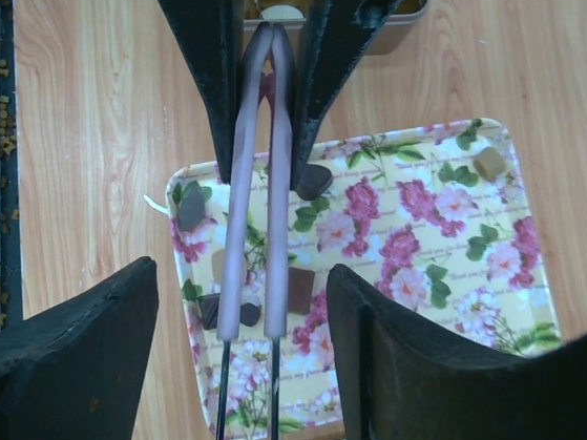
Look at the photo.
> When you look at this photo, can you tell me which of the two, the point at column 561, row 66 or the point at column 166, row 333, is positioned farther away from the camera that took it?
the point at column 561, row 66
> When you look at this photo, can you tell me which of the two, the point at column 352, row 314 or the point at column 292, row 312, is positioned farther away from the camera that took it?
the point at column 292, row 312
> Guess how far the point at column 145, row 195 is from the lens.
about 35.5 cm
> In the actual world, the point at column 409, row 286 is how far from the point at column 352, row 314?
about 29.2 cm
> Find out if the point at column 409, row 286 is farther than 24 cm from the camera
yes
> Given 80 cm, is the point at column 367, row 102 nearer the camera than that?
yes
